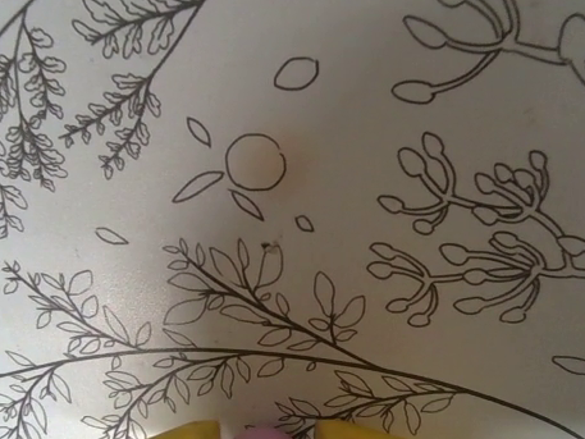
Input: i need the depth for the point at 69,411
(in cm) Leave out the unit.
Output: 9.6
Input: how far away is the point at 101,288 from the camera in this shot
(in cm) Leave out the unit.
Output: 8.5
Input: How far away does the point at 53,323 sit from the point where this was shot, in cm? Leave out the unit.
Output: 8.9
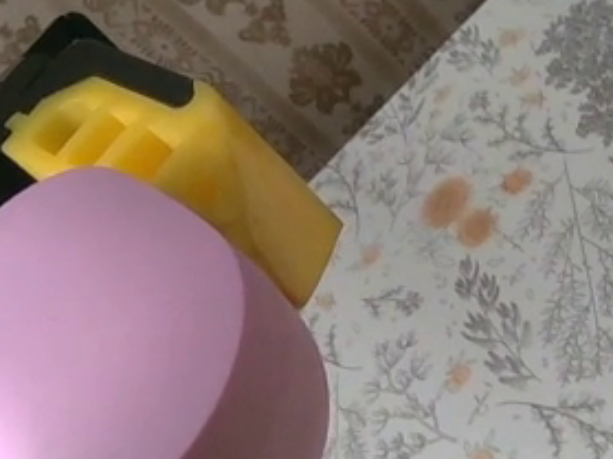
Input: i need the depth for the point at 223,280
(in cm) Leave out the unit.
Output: 8.9
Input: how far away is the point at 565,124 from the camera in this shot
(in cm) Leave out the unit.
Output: 55.5
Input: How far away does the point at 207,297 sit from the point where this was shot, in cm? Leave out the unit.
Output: 8.8
